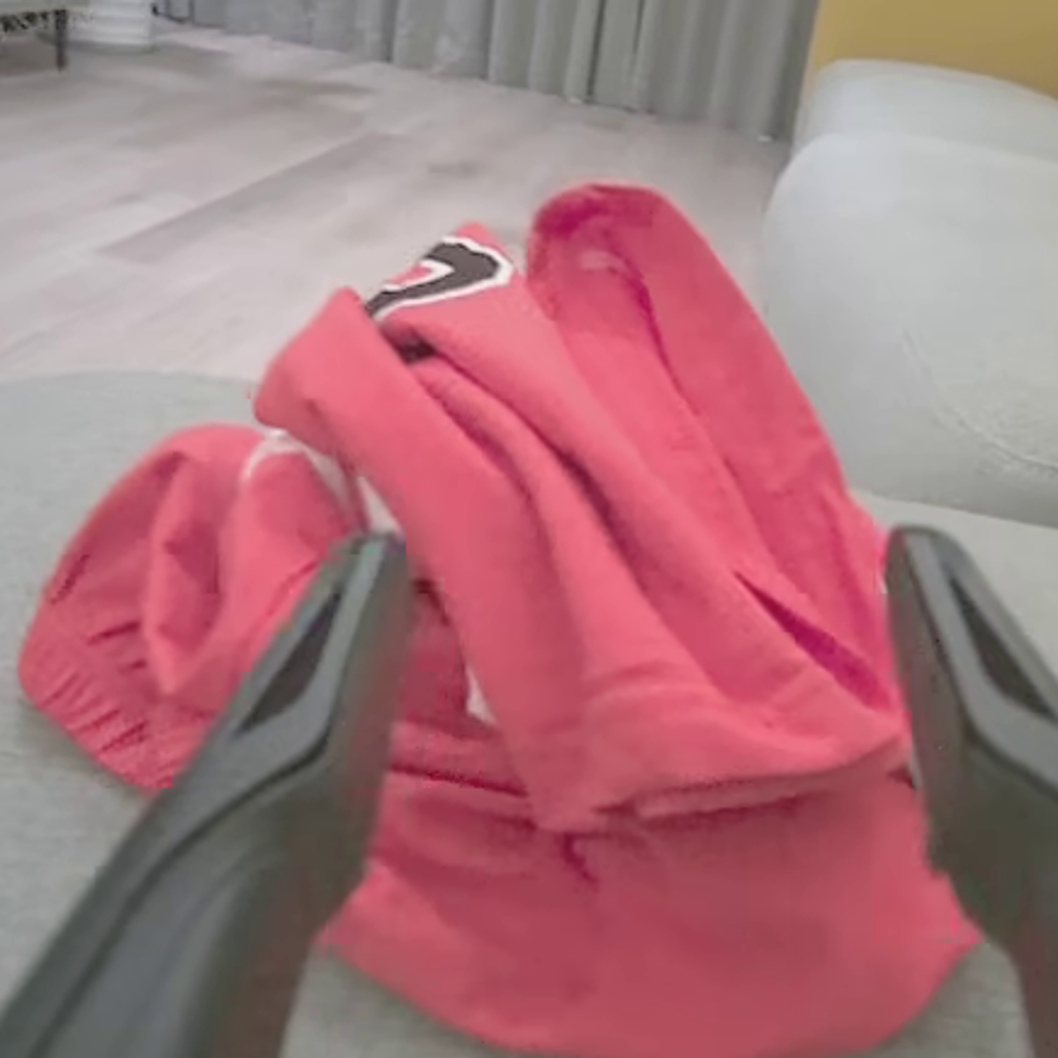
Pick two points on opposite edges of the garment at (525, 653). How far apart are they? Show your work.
Physical size ≈ 17.3 cm
Endpoints: (273, 360), (865, 1048)
Size in the image = sqrt((865 - 273)^2 + (1048 - 360)^2) = 908 px
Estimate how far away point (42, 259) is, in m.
1.600
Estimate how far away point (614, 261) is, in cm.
29.2
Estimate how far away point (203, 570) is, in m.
0.240
